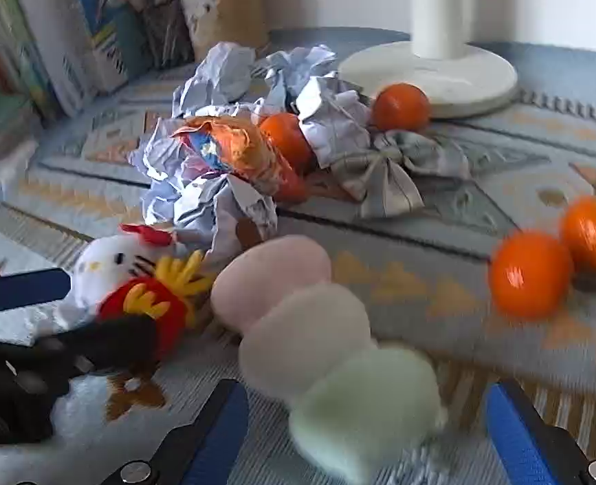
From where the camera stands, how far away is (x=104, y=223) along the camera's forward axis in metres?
0.285

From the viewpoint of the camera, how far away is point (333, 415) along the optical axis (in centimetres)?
12.7

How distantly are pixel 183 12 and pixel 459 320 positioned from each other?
506mm

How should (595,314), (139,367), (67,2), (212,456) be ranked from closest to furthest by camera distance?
(212,456), (595,314), (139,367), (67,2)

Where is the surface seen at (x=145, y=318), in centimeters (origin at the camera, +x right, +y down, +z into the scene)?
(-6.1, 2.9, 15.9)

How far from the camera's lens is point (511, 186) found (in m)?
0.227

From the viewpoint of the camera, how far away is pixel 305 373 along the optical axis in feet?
0.465

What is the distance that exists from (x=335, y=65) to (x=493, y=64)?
159 millimetres

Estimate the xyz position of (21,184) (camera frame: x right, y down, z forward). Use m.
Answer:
(-0.302, -0.068, 0.385)

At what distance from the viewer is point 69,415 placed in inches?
6.89

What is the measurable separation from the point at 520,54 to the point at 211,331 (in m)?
0.380

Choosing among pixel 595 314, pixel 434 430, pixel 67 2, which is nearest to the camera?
pixel 434 430

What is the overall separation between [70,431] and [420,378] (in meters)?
0.163

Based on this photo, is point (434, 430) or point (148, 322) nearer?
point (434, 430)

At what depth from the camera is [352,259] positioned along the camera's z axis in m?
0.210

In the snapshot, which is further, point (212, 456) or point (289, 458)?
point (289, 458)

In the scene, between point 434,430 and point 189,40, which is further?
point 189,40

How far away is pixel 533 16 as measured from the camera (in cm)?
32.9

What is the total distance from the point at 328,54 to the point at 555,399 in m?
0.277

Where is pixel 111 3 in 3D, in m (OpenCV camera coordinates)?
(-0.258, -0.315, 0.458)

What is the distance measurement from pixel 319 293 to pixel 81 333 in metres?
0.089

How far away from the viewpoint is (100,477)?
14.9cm

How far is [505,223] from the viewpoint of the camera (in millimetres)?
206
